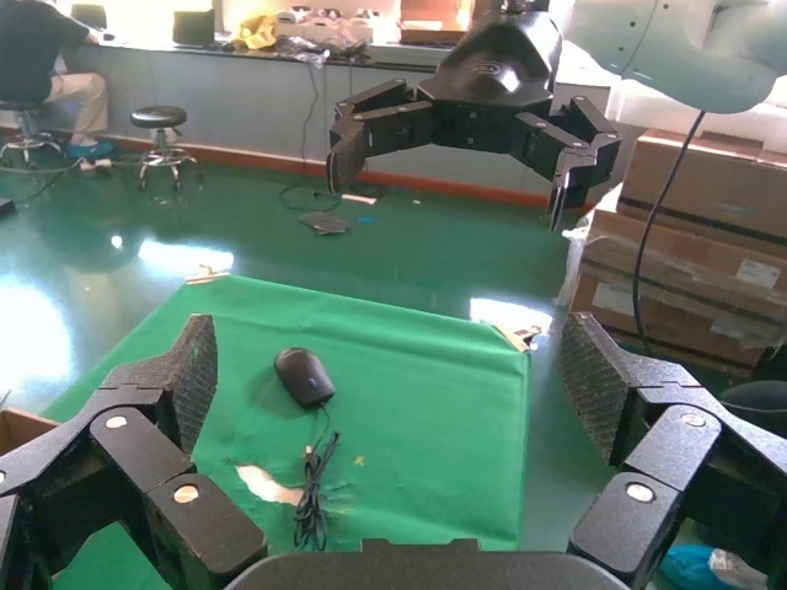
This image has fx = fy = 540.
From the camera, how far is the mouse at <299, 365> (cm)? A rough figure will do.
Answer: 74cm
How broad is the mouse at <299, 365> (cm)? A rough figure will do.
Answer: 6cm
